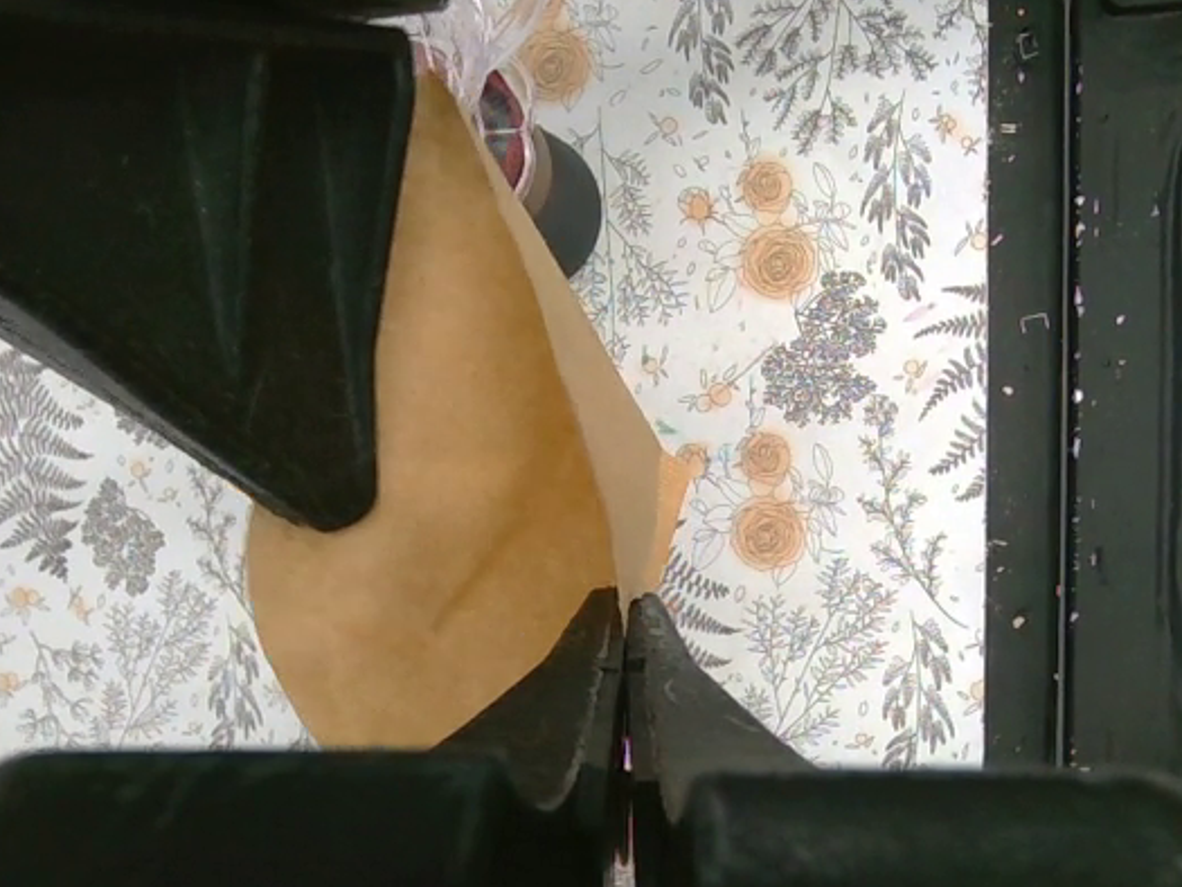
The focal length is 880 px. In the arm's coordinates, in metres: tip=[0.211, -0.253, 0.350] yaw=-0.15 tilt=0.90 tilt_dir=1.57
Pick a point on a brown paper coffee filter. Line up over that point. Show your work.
Brown paper coffee filter: pixel (530, 491)
Going straight down, the gripper lands at: (746, 552)
Offset right in the picture ≈ -0.017 m
Offset up in the picture ≈ 0.021 m
Picture right, in the arm's axes = (cos(yaw), sin(yaw)) = (cos(-0.15), sin(-0.15)) = (0.989, -0.149)
Picture up, in the arm's axes = (-sin(yaw), cos(yaw)) = (0.149, 0.989)
Move = offset right × picture right + offset up × picture up = -0.017 × (0.989, -0.149) + 0.021 × (0.149, 0.989) = (-0.014, 0.023) m
Goal = tip + move = (0.211, -0.253) + (-0.014, 0.023) = (0.197, -0.230) m
Distance to move = √((-0.014)² + 0.023²) = 0.027 m
Lined up before moving (within 0.02 m)? 0.027 ≥ 0.02, so no
